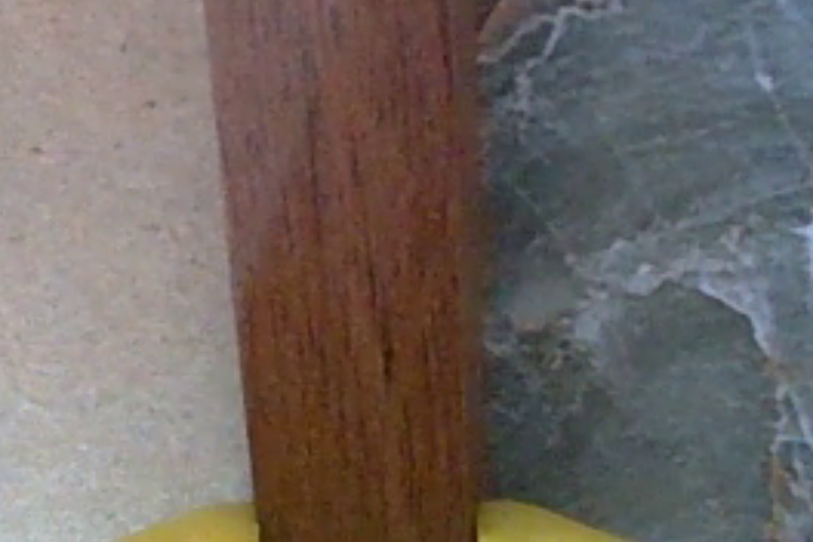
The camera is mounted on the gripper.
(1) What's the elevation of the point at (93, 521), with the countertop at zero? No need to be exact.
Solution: 0 cm
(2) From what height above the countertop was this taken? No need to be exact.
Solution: 8 cm
